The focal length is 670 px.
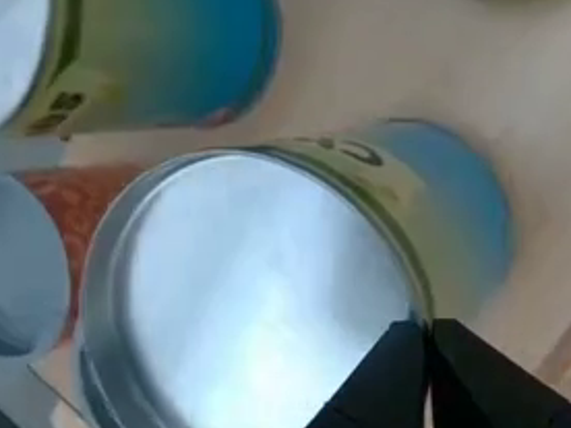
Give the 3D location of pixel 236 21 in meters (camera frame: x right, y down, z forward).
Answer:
(-0.014, -0.058, 0.208)

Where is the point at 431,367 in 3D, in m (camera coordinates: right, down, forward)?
(0.020, 0.021, 0.092)

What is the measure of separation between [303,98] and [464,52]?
56 millimetres

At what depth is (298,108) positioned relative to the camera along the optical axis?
0.227m

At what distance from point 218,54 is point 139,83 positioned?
31mm

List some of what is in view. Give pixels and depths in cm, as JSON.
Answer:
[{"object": "wide can", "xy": [236, 298], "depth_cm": 13.2}]

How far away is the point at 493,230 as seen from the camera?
0.597 feet

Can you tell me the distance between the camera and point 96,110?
17.8 centimetres

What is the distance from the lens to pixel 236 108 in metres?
0.231

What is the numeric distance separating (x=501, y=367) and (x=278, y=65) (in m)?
0.164

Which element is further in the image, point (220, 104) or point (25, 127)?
point (220, 104)

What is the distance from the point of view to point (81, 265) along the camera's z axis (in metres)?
0.215

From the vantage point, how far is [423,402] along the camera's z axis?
0.252 feet

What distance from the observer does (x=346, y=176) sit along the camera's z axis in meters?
0.122

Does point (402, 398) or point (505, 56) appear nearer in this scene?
point (402, 398)

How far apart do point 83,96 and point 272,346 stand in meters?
0.081

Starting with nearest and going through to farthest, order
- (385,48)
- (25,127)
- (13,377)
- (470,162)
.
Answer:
1. (25,127)
2. (470,162)
3. (385,48)
4. (13,377)

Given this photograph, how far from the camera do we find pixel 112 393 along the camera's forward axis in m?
0.137
